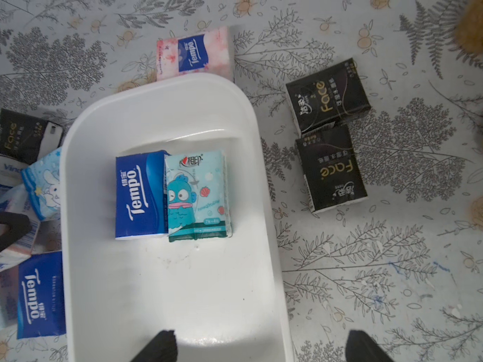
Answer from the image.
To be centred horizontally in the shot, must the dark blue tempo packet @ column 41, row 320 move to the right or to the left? Right
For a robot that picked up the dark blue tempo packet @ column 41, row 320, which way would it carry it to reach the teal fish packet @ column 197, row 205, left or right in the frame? Right
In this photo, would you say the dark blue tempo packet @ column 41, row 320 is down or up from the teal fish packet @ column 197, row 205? Down
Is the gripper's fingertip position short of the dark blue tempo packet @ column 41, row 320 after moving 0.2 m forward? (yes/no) No
